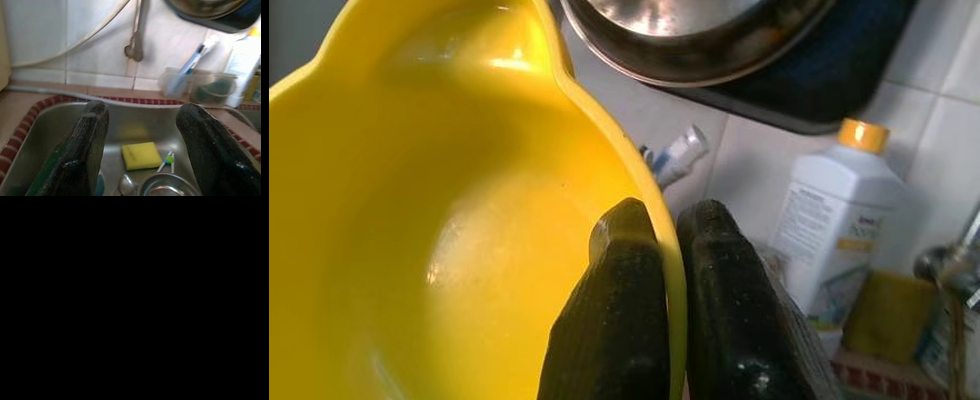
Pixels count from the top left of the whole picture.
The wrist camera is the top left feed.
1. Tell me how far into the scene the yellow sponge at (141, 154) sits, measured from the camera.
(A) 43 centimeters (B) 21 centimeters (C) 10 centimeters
(A)
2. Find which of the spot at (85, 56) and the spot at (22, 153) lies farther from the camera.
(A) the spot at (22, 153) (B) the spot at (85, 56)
(B)
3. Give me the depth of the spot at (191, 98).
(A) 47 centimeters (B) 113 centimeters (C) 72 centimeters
(A)
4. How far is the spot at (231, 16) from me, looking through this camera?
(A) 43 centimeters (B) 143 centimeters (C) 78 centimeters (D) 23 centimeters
(A)
